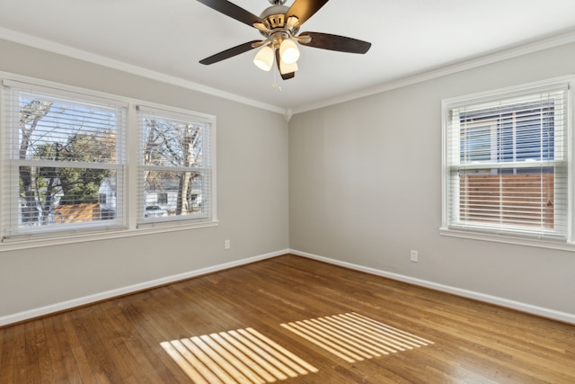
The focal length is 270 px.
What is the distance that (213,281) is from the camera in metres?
3.38

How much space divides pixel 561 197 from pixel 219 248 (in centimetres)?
369

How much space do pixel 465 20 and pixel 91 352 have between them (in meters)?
3.74

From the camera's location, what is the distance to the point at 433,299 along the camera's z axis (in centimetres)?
286

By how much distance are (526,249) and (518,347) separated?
97 cm

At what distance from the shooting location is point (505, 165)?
264cm

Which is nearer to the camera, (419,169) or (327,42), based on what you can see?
(327,42)

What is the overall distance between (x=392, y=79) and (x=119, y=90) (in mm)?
3077

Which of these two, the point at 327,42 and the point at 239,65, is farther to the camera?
the point at 239,65

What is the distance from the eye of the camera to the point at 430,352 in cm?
195

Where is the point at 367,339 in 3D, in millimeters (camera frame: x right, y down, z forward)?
(624, 1144, 2119)

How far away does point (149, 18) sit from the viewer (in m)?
2.12

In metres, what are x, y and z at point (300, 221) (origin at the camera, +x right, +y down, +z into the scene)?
(0.22, 0.50, 4.56)

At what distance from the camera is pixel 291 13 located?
1.56 m

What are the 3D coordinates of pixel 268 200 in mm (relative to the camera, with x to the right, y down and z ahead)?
(-312, 145, 4410)

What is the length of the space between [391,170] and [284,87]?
175 cm

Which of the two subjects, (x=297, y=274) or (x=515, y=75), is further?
(x=297, y=274)

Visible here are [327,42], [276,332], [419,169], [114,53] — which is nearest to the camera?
[327,42]

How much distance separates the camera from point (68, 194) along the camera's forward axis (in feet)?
8.55

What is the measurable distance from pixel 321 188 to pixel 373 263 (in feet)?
4.34

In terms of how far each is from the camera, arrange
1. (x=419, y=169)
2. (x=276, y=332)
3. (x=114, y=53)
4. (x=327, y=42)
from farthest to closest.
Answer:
(x=419, y=169) → (x=114, y=53) → (x=276, y=332) → (x=327, y=42)

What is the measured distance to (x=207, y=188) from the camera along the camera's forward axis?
3.66 meters

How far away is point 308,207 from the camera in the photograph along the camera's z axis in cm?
443
